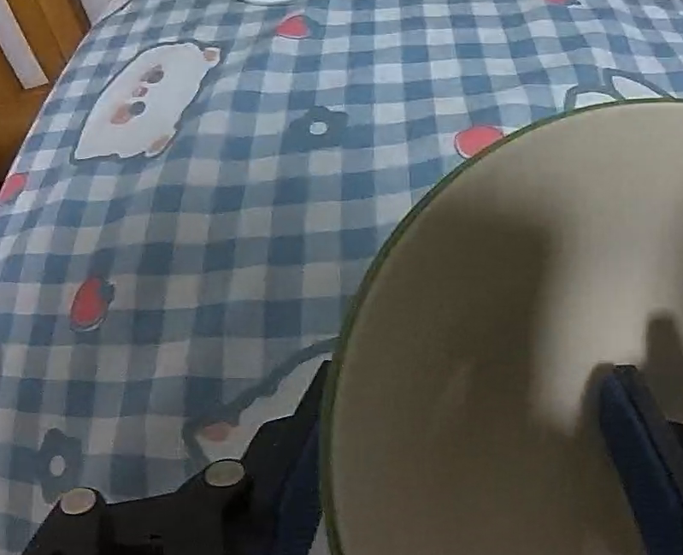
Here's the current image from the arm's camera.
Is the grey-green bowl at (555, 255) more distant from the camera than 6 cm? Answer: Yes
Is a checked tablecloth in the frame? Answer: Yes
